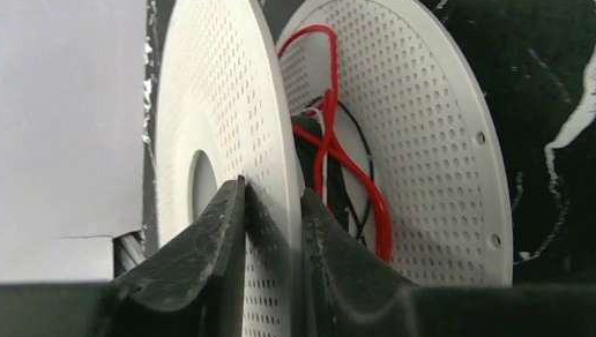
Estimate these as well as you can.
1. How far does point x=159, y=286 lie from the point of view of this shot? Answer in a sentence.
That's 0.075 meters.
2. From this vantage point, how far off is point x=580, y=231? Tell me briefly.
0.178 meters.
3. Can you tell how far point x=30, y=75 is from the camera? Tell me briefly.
0.416 meters or so.
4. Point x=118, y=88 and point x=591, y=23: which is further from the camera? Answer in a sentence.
Point x=118, y=88 is further away.
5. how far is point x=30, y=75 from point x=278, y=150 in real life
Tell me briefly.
0.377 meters
